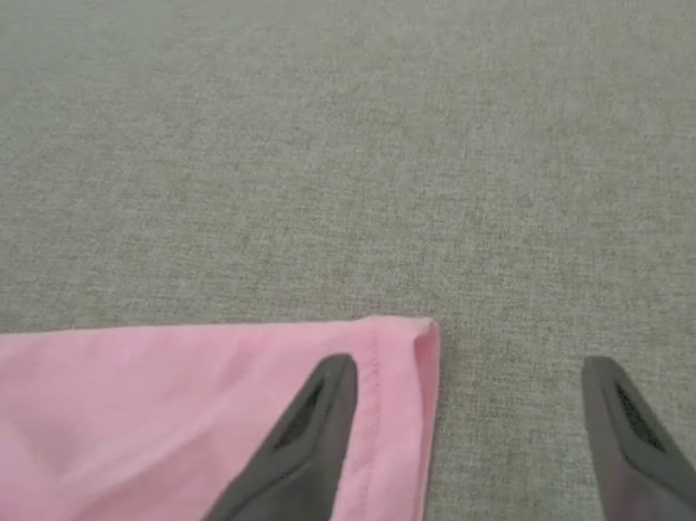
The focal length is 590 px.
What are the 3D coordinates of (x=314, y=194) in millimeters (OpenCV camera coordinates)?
(-11, -22, 208)

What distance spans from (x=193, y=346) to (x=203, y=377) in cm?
1.1

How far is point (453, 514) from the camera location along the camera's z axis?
13.4cm

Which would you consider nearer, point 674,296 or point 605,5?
point 674,296

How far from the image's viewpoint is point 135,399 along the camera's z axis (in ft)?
0.54

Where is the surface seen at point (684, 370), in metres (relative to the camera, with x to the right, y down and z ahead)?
(0.089, 0.029, 0.142)

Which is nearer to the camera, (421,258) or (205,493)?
(205,493)

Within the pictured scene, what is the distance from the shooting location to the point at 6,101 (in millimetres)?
285

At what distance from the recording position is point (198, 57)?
0.28 m

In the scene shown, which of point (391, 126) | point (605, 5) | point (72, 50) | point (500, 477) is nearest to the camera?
point (500, 477)

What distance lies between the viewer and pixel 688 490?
0.07 metres

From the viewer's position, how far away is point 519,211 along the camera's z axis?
7.38 inches

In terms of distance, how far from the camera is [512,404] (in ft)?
0.48

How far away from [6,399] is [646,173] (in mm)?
203

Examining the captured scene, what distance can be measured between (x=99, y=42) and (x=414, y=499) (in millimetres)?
273

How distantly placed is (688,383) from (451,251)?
0.260ft

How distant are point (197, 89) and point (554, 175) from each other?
0.15 m

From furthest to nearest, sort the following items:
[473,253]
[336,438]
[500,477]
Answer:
1. [473,253]
2. [500,477]
3. [336,438]

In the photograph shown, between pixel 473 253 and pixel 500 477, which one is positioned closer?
pixel 500 477

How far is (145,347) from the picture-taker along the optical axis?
6.88 inches

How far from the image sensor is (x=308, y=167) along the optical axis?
0.715ft

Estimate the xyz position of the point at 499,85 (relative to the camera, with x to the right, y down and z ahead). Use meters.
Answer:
(0.061, -0.071, 0.234)

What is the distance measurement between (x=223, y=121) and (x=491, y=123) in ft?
0.34
